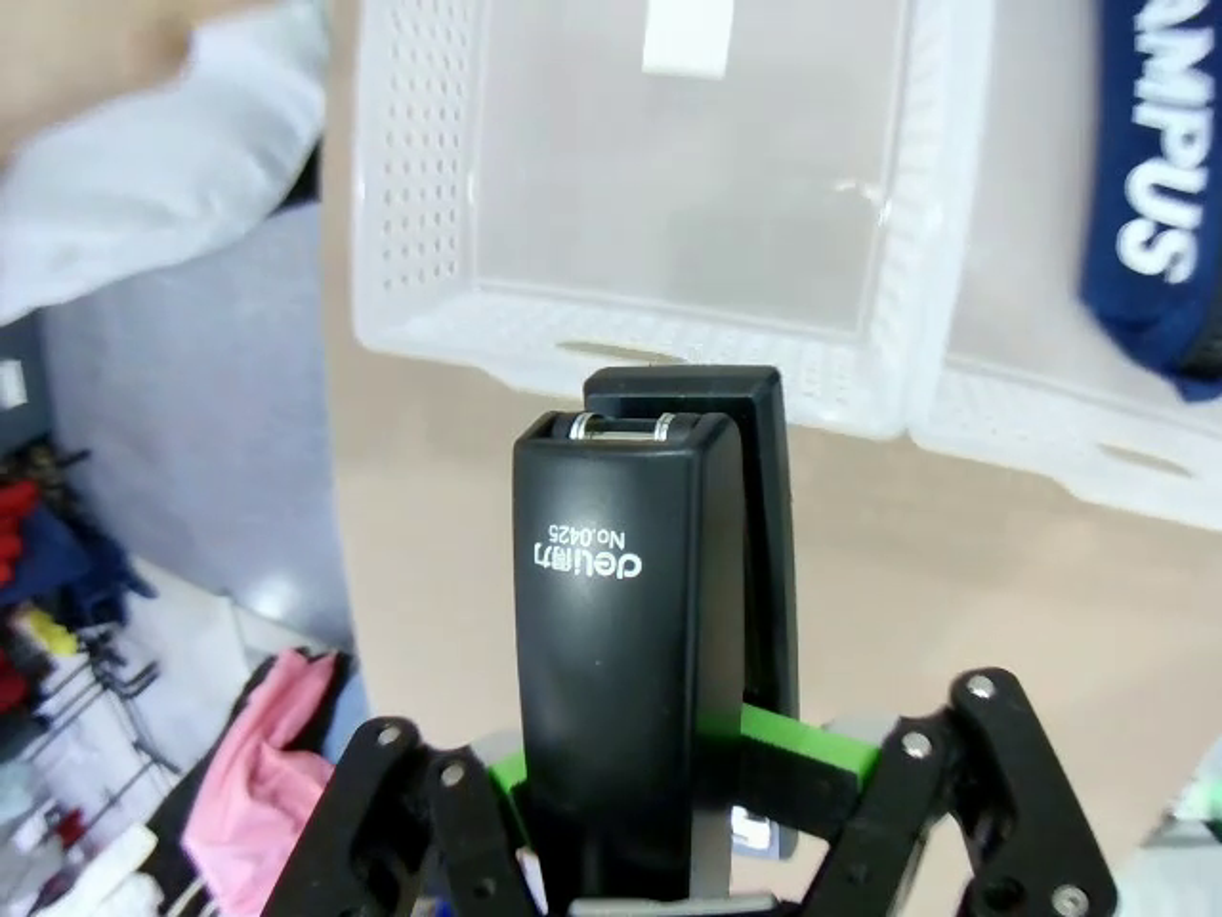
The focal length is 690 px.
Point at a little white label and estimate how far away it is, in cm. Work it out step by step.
Location: (579, 549)
Edges: (535, 547), (637, 556)
Size in pixels = sqrt((637 - 535)**2 + (556 - 547)**2) = 102 px
Actual size ~ 1.4 cm
Distance from the camera = focal length * actual size / size in pixels = 690 * 1.4 / 102 = 9.5 cm
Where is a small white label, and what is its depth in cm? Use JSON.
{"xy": [690, 33], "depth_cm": 25.0}
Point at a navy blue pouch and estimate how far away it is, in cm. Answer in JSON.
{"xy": [1152, 291], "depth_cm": 20.6}
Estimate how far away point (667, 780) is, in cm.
9.2
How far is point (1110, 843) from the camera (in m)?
0.36
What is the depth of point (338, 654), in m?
1.78
